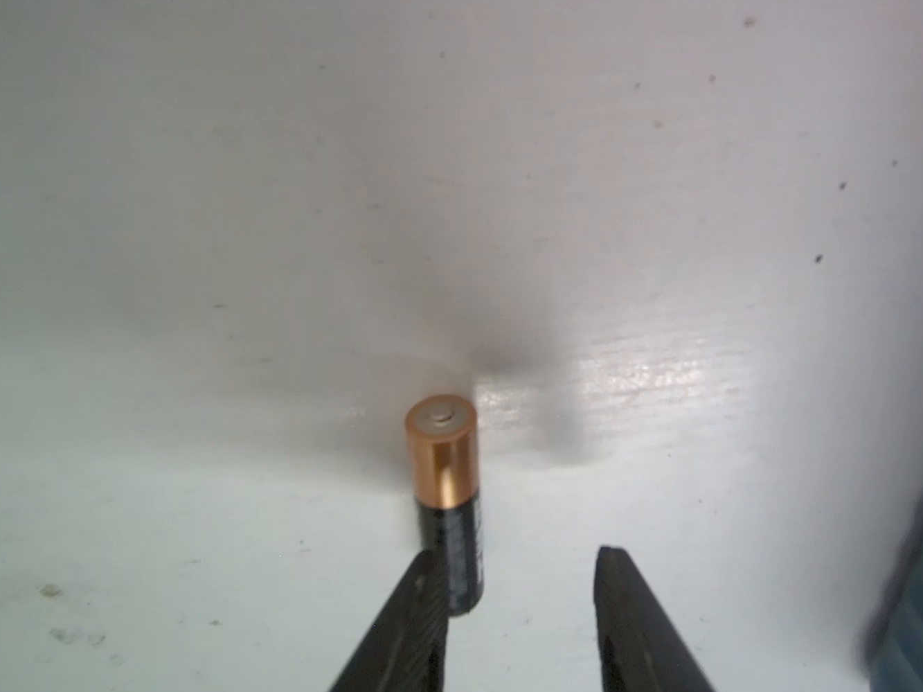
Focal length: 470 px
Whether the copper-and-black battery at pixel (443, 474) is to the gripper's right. Nope
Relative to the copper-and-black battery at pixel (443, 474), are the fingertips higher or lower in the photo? Lower
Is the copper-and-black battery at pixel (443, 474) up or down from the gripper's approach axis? Up
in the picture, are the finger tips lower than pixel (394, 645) Nope
